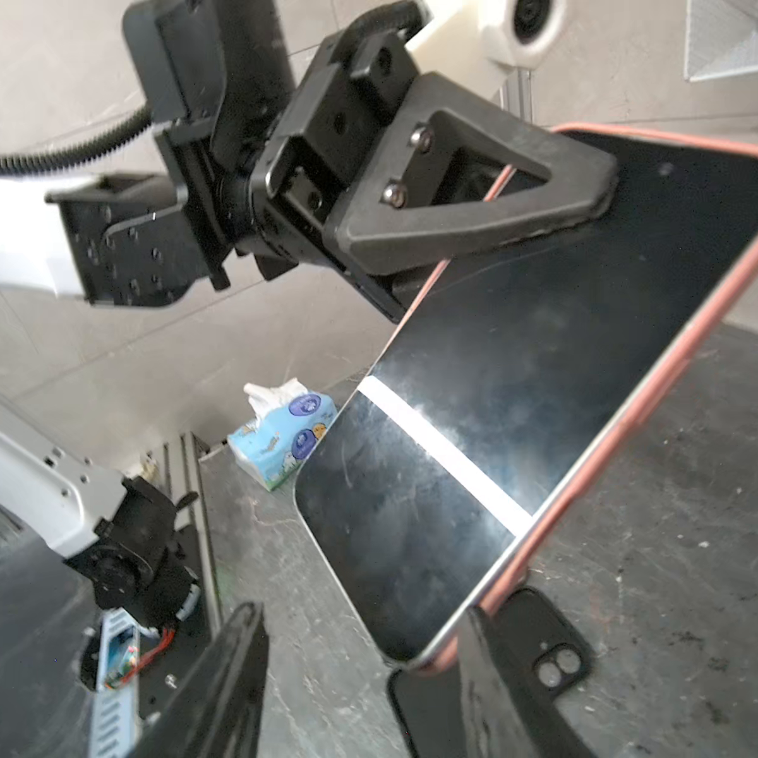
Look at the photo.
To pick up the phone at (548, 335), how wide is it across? Around 7.4 centimetres
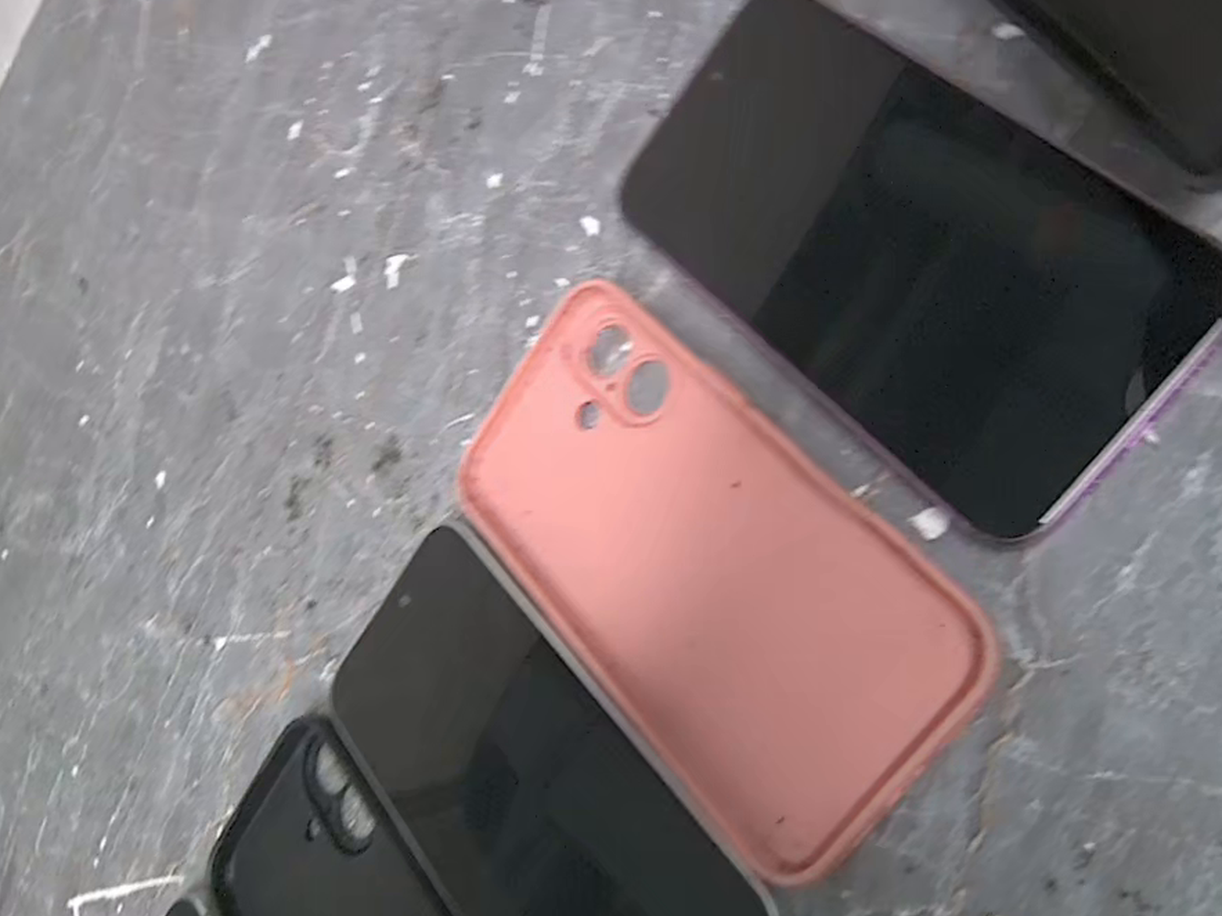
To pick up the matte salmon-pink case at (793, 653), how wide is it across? Around 7.7 centimetres
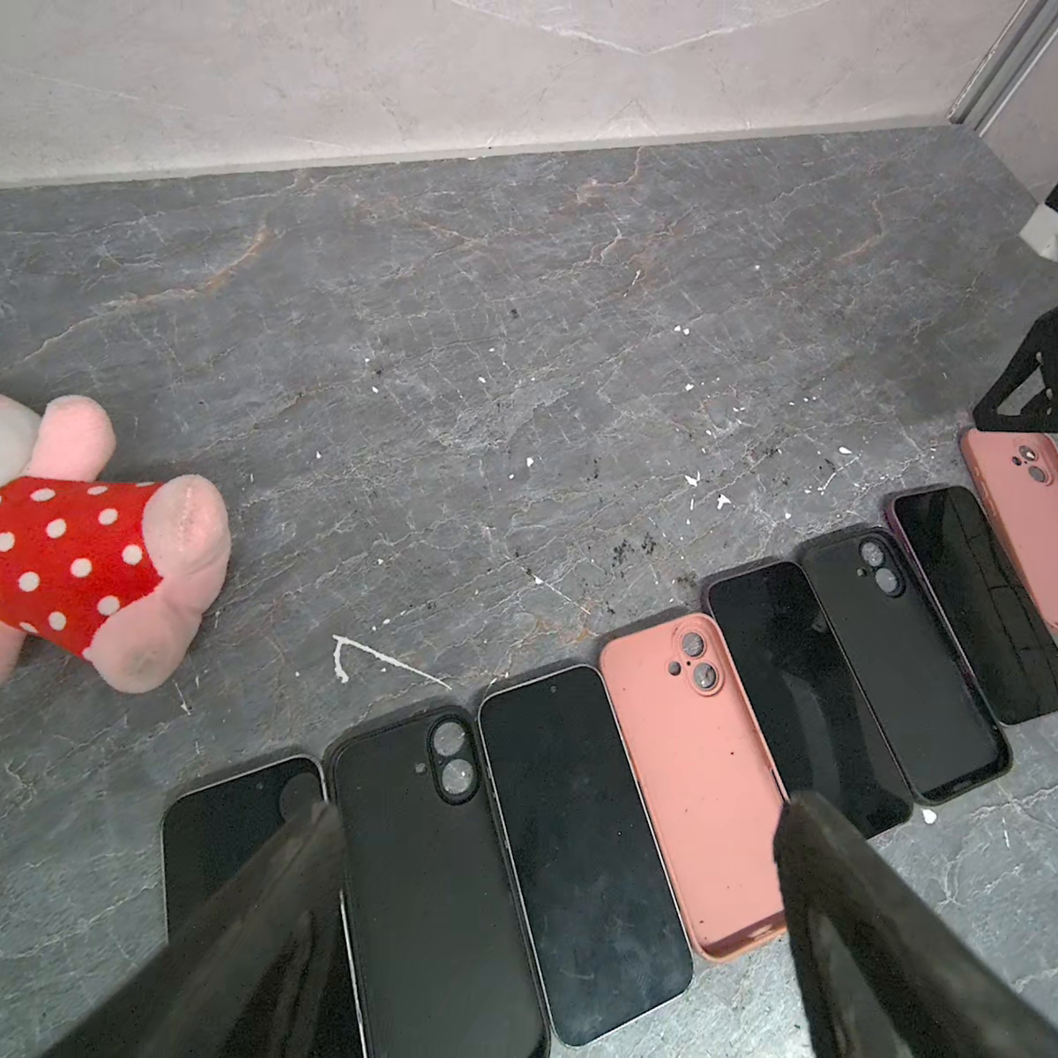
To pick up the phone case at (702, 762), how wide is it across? Around 7.4 centimetres
